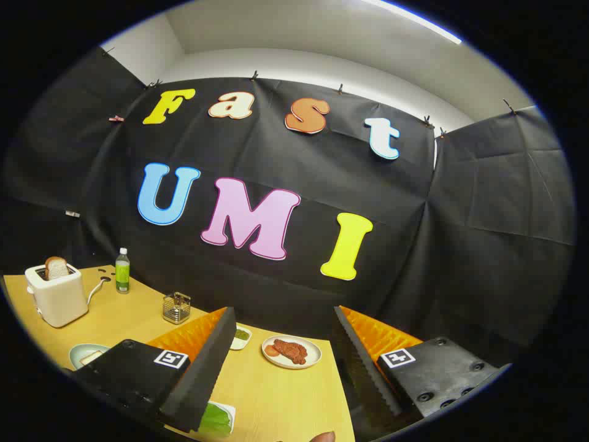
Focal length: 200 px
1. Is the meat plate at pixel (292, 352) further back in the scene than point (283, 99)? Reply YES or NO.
NO
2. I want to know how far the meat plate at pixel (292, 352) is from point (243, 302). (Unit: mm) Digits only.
323
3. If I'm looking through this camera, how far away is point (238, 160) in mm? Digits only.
784
